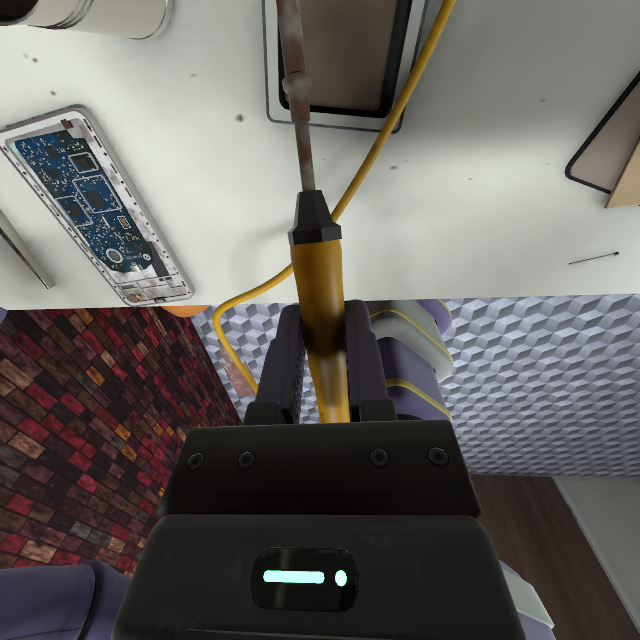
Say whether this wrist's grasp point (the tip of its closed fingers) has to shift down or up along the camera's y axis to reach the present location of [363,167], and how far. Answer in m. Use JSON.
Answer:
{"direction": "up", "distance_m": 0.084}

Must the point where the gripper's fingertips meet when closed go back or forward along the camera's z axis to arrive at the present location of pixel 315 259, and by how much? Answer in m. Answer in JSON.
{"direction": "back", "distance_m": 0.028}

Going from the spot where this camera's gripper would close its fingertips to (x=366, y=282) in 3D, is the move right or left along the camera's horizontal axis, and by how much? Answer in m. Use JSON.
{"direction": "right", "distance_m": 0.040}

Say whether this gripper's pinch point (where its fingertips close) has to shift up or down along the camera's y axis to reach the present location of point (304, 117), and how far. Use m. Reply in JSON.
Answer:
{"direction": "up", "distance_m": 0.070}

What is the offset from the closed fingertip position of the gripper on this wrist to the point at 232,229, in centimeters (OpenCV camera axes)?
(-7.4, -7.2, 8.6)

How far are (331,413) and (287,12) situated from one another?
0.152 meters

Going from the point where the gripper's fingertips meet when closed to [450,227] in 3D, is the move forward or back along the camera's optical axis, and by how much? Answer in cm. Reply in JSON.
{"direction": "forward", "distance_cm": 7.3}

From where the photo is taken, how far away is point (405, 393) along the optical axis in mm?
354

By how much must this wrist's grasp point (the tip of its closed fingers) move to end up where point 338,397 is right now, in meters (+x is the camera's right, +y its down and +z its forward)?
(0.006, 0.040, -0.004)

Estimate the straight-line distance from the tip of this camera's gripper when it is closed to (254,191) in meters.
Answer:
0.125

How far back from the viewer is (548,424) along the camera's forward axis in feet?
5.488

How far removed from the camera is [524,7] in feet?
0.436

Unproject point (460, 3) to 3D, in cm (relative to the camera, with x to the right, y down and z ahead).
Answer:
(7.1, -16.0, 13.3)

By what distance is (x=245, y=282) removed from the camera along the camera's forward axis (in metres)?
0.248

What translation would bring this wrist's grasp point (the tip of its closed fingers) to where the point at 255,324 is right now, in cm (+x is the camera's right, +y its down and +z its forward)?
(-32.0, 2.5, 117.0)

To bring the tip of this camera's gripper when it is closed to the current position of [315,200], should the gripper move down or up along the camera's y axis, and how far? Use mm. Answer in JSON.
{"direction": "up", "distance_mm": 43}

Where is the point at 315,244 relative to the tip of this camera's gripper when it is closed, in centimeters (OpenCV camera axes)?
(-0.4, -2.6, -2.9)

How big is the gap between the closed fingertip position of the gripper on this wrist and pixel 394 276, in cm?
12.6

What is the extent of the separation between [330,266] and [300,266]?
1.2 centimetres
